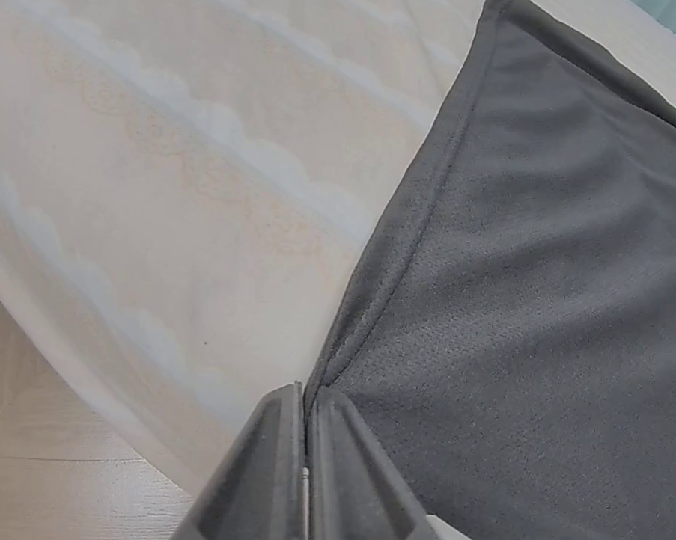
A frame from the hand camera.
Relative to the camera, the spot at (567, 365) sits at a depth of 0.127 m.
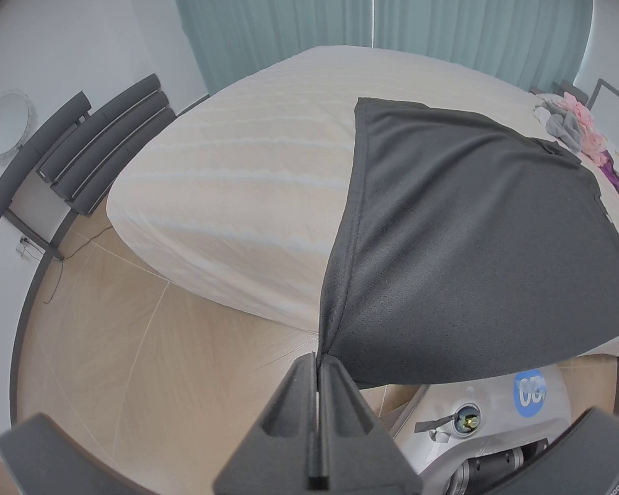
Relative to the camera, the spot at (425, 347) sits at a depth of 0.116 m.
